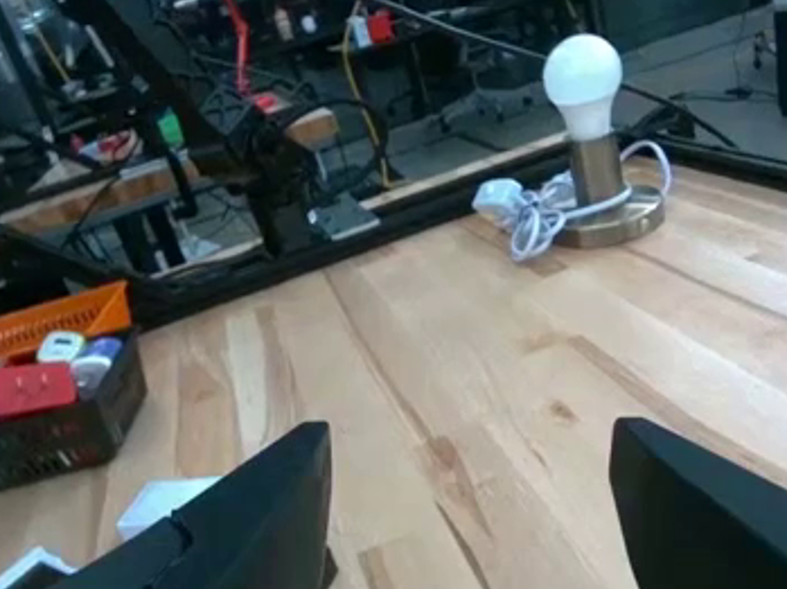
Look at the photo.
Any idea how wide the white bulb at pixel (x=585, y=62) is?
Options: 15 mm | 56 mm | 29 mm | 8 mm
56 mm

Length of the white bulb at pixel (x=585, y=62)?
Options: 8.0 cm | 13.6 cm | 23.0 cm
8.0 cm

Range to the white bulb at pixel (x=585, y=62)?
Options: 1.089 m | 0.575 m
0.575 m

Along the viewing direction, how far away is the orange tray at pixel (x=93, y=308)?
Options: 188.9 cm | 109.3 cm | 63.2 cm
63.2 cm

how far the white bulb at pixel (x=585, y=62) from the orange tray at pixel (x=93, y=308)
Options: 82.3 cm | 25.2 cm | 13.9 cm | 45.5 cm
45.5 cm

